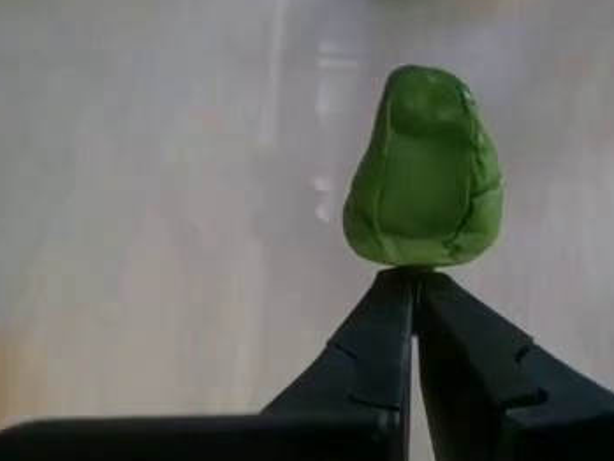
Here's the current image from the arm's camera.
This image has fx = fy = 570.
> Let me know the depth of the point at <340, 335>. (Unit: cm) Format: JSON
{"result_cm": 7.8}
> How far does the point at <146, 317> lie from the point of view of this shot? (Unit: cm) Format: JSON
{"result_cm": 21.9}
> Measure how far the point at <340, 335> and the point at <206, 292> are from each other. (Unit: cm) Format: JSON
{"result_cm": 15.0}
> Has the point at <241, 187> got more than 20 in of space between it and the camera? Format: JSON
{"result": false}
